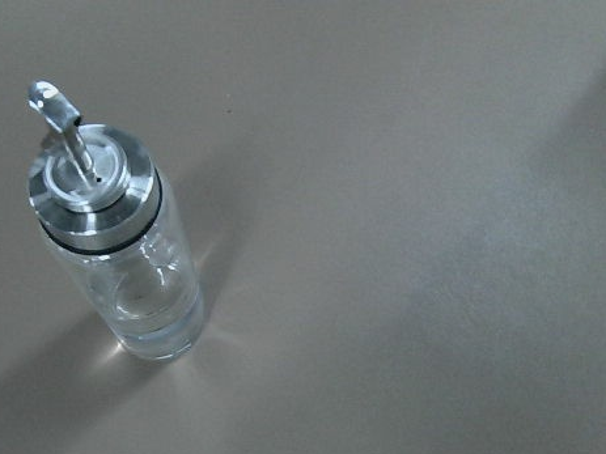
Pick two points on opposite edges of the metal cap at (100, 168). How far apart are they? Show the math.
Actual size ≈ 4.9 cm
Opposite edges: (30, 168), (153, 168)
Size in pixels = 153 − 30 = 123 px
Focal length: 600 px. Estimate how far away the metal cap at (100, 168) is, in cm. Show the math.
Distance from the camera = focal length × actual size / size in pixels = 600 × 4.9 / 123 = 23.9 cm
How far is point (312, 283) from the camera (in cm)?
39.6
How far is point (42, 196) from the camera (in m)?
0.24
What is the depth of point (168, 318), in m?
0.33
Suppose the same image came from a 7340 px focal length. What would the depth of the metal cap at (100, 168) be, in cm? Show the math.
Distance from the camera = focal length × actual size / size in pixels = 7340 × 4.9 / 123 = 292.4 cm
